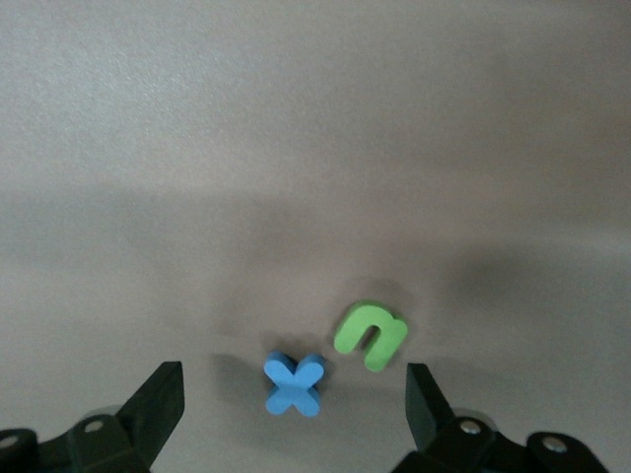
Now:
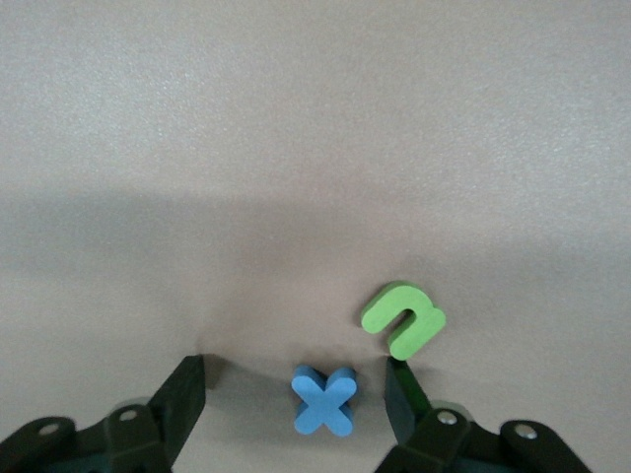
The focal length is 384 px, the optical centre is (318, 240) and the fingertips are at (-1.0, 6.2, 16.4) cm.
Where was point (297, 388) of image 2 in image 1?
[269, 372]
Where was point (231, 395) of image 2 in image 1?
[208, 379]
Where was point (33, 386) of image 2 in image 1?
[19, 367]
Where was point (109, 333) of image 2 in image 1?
[95, 318]
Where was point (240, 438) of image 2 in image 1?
[215, 417]
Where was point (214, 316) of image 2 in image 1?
[194, 304]
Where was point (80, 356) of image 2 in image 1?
[65, 339]
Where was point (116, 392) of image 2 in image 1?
[99, 374]
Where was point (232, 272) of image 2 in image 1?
[211, 264]
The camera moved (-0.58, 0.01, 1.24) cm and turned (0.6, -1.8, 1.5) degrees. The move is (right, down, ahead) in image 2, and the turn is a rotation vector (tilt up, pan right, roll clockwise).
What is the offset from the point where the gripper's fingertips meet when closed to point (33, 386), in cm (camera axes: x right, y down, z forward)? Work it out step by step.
Same point in image 1: (19, 367)
Lens distortion: small
Without the rotation = (19, 367) rotated by (-0.6, 1.8, -1.5) degrees = (40, 376)
Parallax in y = 376 - 386 = -10 px
Pixels from centre = 376 - 240 = 136 px
Depth = (focal length * move down - pixels from centre * move ahead) / parallax = (384 * 0.01 - 136 * 1.24) / (-10) = (3.84 - 168.64) / (-10) = -164.8 / (-10) = 16.5 cm
Right of the camera: about -12.4 cm
Down from the camera: about 6.4 cm
Offset = (right, down, depth) - fingertips = (-12.4, 6.4, 16.5) - (-1.0, 6.2, 16.4) = (-11.4, 0.2, 0.1) cm
If I closed now, would that point be between the fingertips? no
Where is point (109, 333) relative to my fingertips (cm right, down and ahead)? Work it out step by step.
Same point in image 1: (95, 318)
Lens distortion: small
Without the rotation = (95, 318) rotated by (-0.6, 1.8, -1.5) degrees = (112, 326)
Parallax in y = 326 - 333 = -7 px, too small to triangulate
Estimated depth: about 15.3 cm
Right of the camera = (x - centre x) * depth / focal length = (109 - 318) * 15.3 / 384 = -8.3 cm
Down from the camera = (y - centre y) * depth / focal length = (333 - 240) * 15.3 / 384 = 3.7 cm
Offset = (right, down, depth) - fingertips = (-8.3, 3.7, 15.3) - (-1.0, 6.2, 16.4) = (-7.3, -2.5, -1.1) cm
If I closed now, would that point be between the fingertips? no
